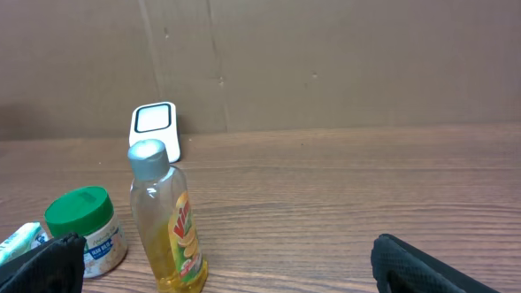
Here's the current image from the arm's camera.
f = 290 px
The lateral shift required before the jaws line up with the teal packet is 22.0 cm to the left.
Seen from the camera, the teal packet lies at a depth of 30.0 cm.
